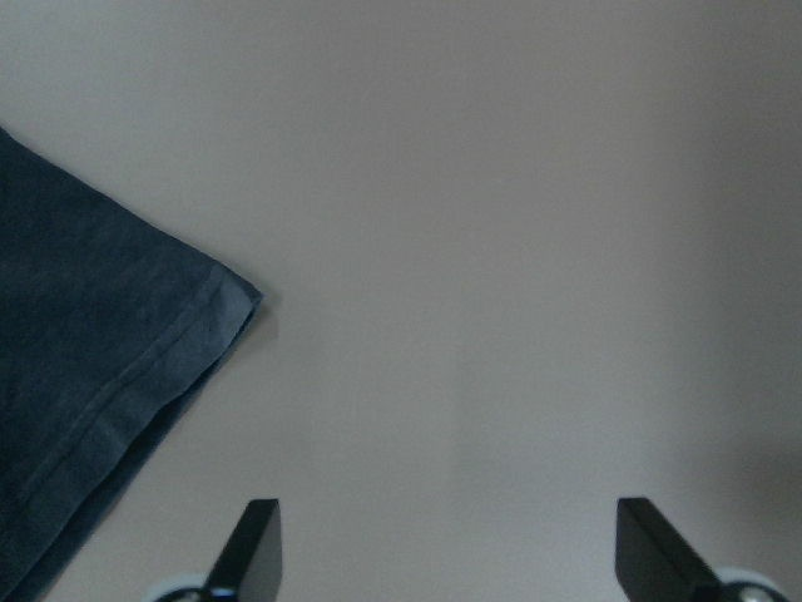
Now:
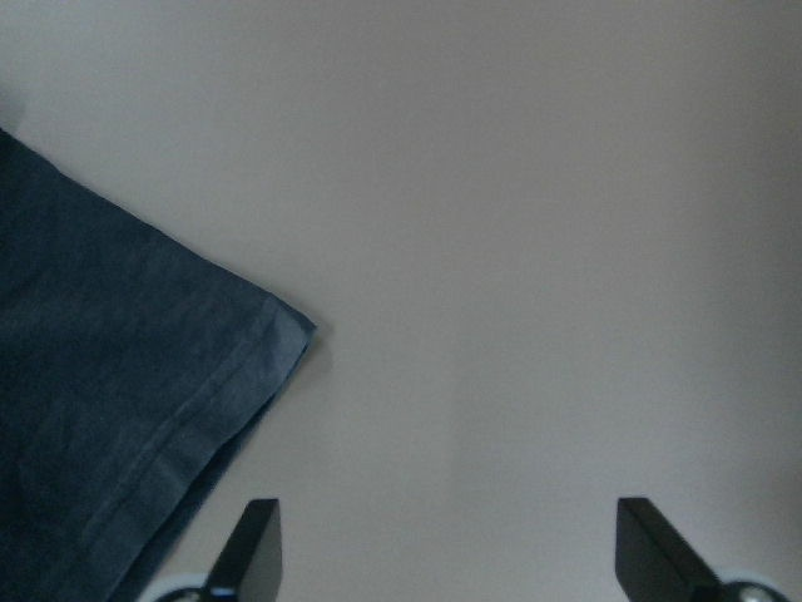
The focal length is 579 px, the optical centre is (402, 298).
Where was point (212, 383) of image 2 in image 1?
[157, 346]
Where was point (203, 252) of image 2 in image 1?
[154, 222]
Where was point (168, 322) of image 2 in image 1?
[115, 287]
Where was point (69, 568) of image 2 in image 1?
[7, 522]
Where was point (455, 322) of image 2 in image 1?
[400, 295]
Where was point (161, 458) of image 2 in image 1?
[102, 418]
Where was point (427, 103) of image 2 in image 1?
[382, 84]
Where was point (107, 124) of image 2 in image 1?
[64, 96]
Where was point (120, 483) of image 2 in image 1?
[62, 441]
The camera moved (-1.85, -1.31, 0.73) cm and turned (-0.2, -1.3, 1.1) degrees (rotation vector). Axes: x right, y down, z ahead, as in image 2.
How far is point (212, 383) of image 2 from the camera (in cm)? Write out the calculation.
Match in image 1: (157, 346)
Lens distortion: small
Corrected for the turn = (157, 346) rotated by (0.2, 1.3, -1.1) degrees = (173, 348)
Parallax in x = 173 - 212 = -39 px
Pixels from centre = 173 - 402 = -229 px
Depth = (focal length · move right - pixels from centre · move ahead) / parallax = (579 · (-1.85) - (-229) · 0.73) / (-39) = (-1071.15 - (-167.17)) / (-39) = -903.98 / (-39) = 23.2 cm
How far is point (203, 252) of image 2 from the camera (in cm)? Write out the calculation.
Match in image 1: (154, 222)
Lens distortion: small
Corrected for the turn = (154, 222) rotated by (0.2, 1.3, -1.1) degrees = (168, 225)
Parallax in x = 168 - 203 = -35 px
Pixels from centre = 168 - 402 = -234 px
Depth = (focal length · move right - pixels from centre · move ahead) / parallax = (579 · (-1.85) - (-234) · 0.73) / (-35) = (-1071.15 - (-170.82)) / (-35) = -900.33 / (-35) = 25.7 cm
